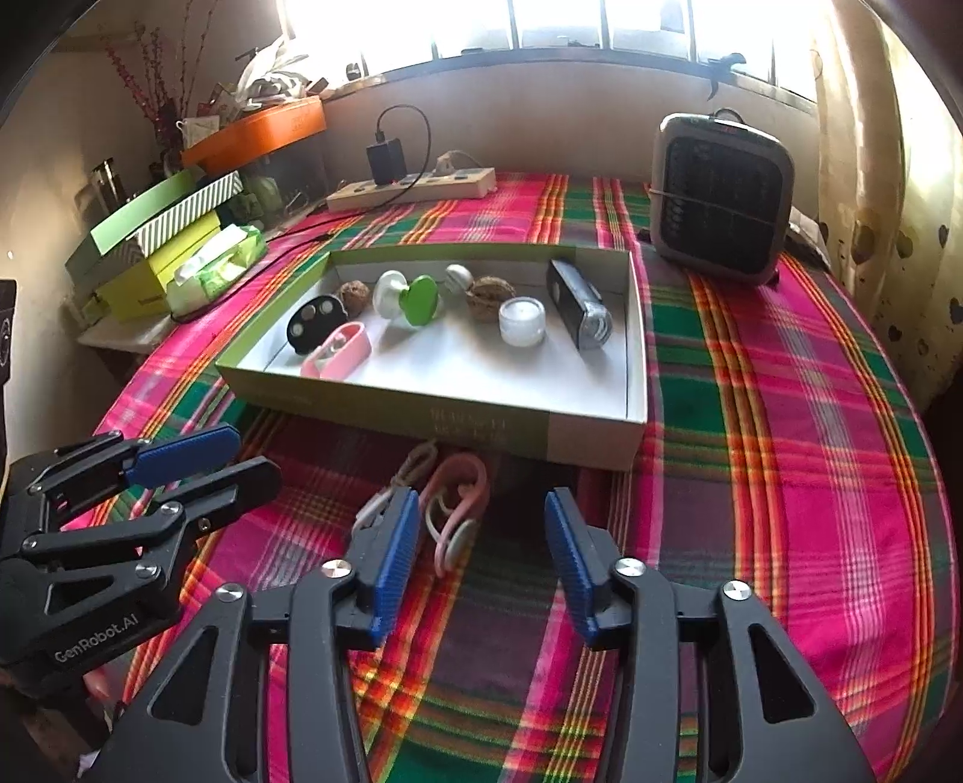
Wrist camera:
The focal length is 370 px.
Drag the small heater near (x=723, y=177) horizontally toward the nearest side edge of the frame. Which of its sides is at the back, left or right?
left
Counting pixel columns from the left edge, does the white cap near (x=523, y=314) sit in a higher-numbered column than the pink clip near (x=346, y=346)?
yes
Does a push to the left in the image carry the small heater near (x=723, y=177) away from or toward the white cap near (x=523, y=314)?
toward
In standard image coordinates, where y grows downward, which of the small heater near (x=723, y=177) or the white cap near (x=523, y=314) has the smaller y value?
the small heater
